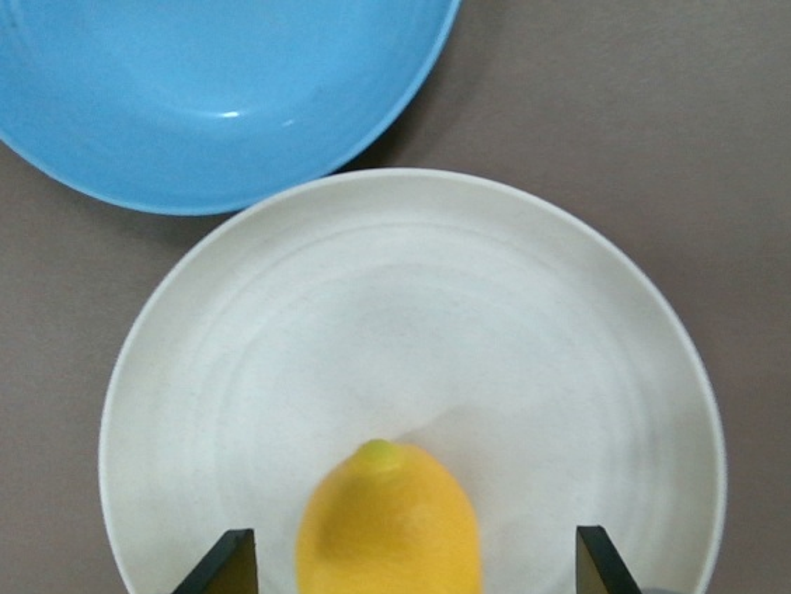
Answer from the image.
| the beige-pink plate at (x=561, y=351) distance (gripper tips) (cm) | 9 |
| gripper lateral delta to the empty blue plate at (x=211, y=84) (cm; positive means left) | 8 |
| the empty blue plate at (x=211, y=84) along-axis distance ahead of gripper (cm) | 7 |
| TCP vertical move in camera frame for the empty blue plate at (x=211, y=84) | up |
| horizontal and vertical TCP correction for the yellow-orange lemon at (x=390, y=555) (cm; count left and up as positive) | (1, -1) |
